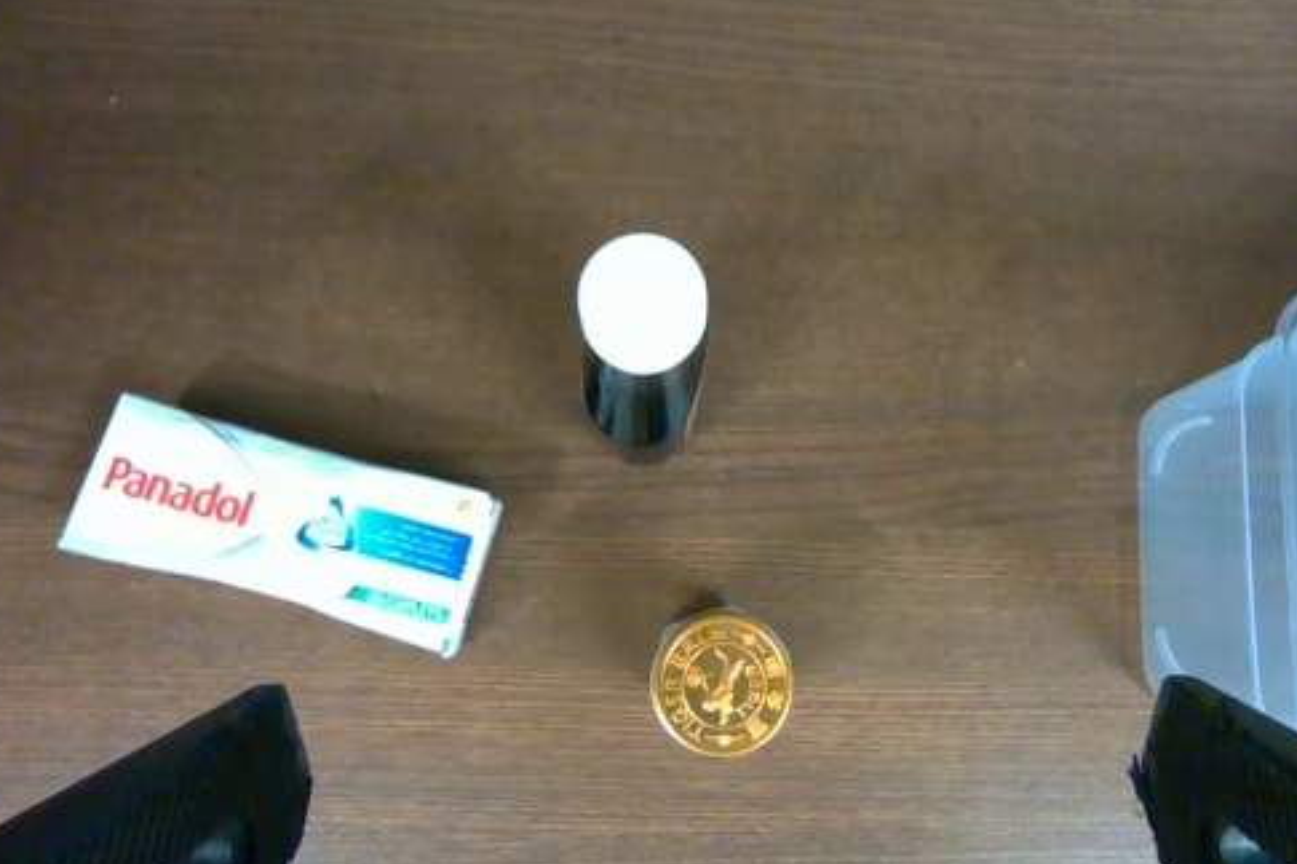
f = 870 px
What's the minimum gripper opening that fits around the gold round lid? 4.0 centimetres
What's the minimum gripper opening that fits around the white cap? 3.0 centimetres
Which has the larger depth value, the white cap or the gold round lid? the gold round lid
